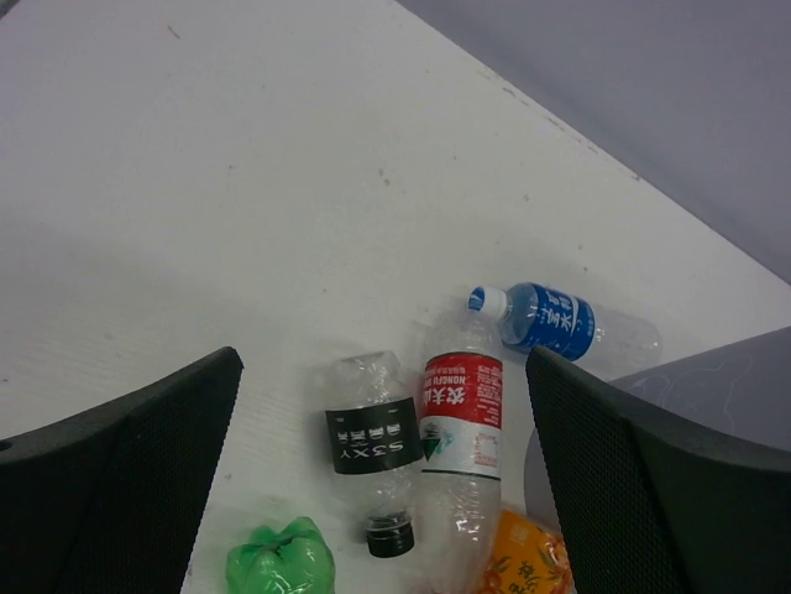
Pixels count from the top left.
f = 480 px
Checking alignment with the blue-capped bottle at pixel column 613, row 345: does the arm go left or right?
right

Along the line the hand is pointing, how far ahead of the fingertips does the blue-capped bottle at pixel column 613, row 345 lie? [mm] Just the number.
190

